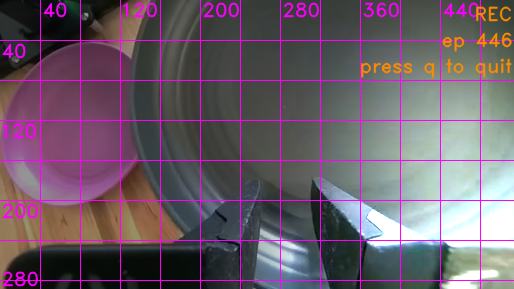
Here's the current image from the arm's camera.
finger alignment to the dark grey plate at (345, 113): 1.2 inches right / 1.0 inches up
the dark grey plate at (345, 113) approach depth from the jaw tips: 1.1 inches
